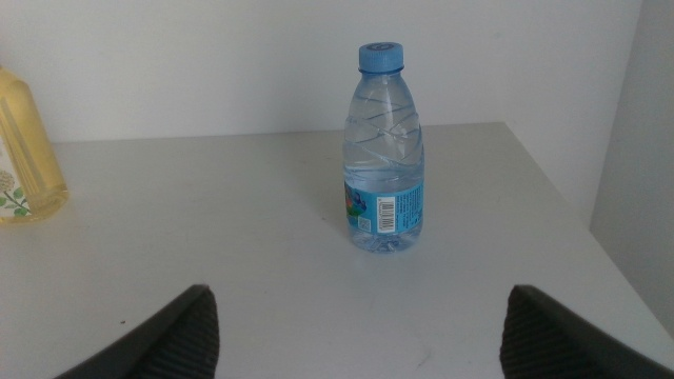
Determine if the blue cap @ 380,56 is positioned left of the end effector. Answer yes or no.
No.

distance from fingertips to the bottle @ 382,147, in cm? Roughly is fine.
The fingertips are 25 cm from the bottle @ 382,147.

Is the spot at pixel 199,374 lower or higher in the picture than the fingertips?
In the picture, the spot at pixel 199,374 appears lower than the fingertips.

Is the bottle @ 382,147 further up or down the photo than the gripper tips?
The bottle @ 382,147 is further up in the photo.

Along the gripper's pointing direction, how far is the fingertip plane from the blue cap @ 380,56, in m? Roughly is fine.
Close to 0.23 m.

